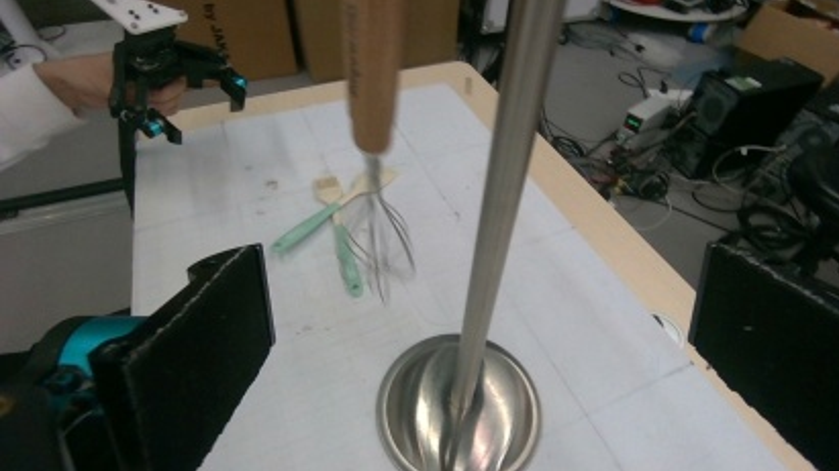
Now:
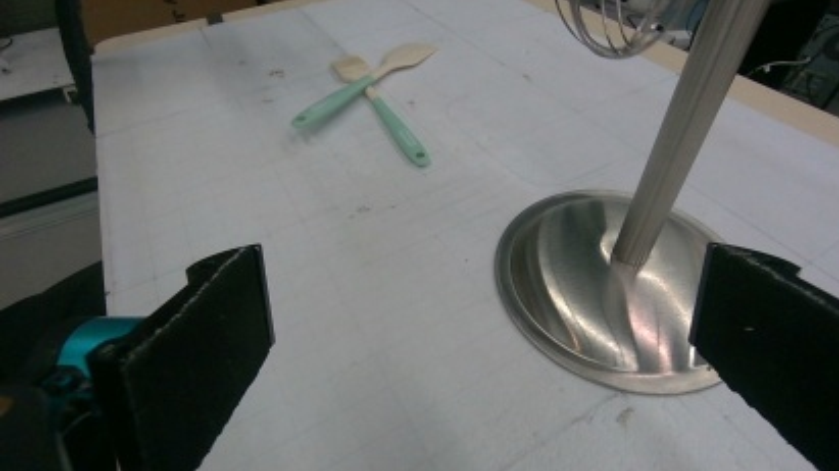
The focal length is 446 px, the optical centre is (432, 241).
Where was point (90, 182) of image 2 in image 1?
[120, 181]
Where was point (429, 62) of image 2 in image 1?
[389, 188]
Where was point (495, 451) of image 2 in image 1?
out of view
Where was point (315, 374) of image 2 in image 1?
[251, 452]
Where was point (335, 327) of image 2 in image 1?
[269, 420]
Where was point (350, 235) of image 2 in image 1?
[293, 349]
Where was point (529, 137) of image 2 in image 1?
[440, 277]
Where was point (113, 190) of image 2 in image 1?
[141, 284]
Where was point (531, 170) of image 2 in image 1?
[431, 309]
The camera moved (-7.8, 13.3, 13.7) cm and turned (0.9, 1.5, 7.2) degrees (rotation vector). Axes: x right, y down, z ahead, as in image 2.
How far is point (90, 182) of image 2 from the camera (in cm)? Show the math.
Same point in image 1: (120, 181)
Lens distortion: small
With the camera's turn undone = (120, 181) rotated by (-0.9, -1.5, -7.2) degrees = (98, 228)
Shift in y = 228 - 182 = 46 px
Pixels from centre = 228 - 241 = -13 px
Depth = (focal length * move down - pixels from centre * move ahead) / shift = (446 * 13.3 - (-13) * 13.7) / 46 = (5931.8 - (-178.1)) / 46 = 6109.9 / 46 = 132.8 cm
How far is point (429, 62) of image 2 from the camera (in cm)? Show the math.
Same point in image 1: (389, 188)
Lens distortion: small
With the camera's turn undone = (389, 188) rotated by (-0.9, -1.5, -7.2) degrees = (371, 201)
Shift in y = 201 - 62 = 139 px
Pixels from centre = 201 - 241 = -40 px
Depth = (focal length * move down - pixels from centre * move ahead) / shift = (446 * 13.3 - (-40) * 13.7) / 139 = (5931.8 - (-548)) / 139 = 6479.8 / 139 = 46.6 cm
